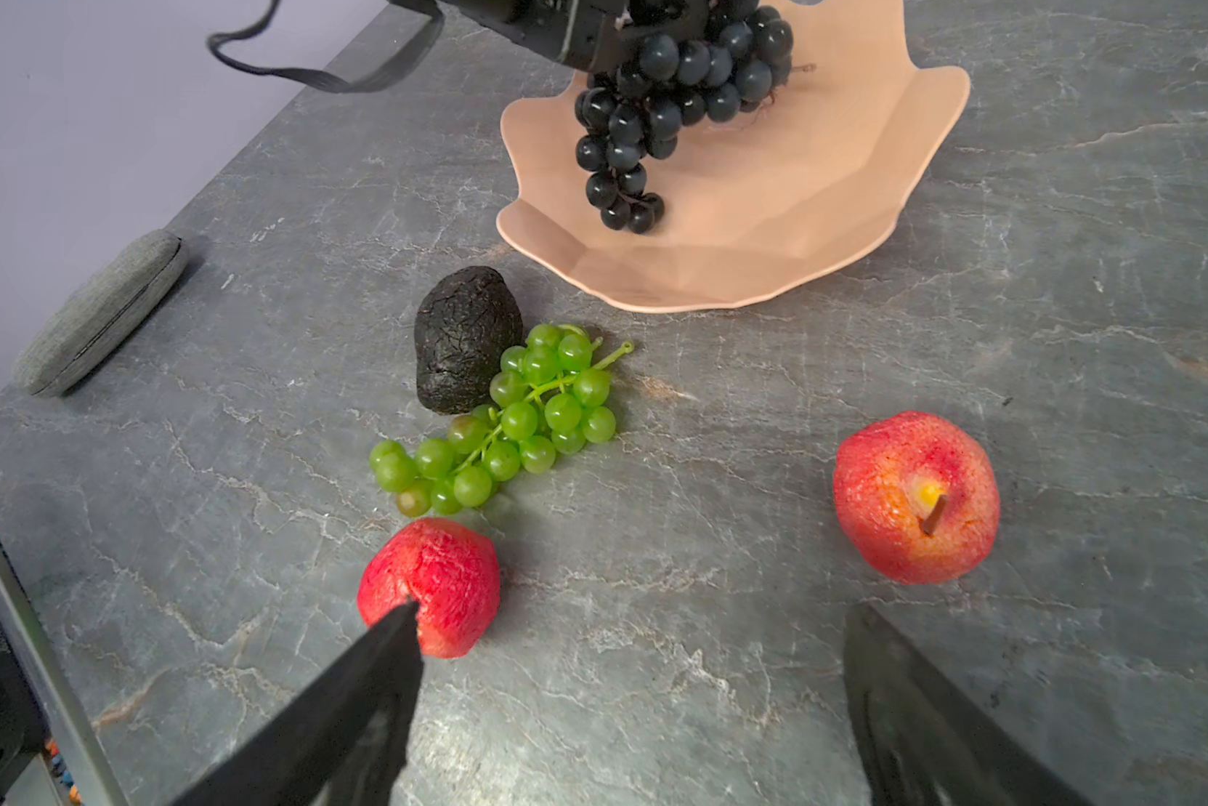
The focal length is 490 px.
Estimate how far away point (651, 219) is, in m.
0.304
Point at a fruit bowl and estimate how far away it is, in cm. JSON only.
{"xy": [784, 190], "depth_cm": 30.4}
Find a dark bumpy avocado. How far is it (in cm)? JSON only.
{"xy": [469, 325], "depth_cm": 26.6}
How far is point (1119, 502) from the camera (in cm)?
19.5
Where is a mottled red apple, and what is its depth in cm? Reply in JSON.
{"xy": [914, 477], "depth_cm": 17.4}
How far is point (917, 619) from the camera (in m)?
0.195
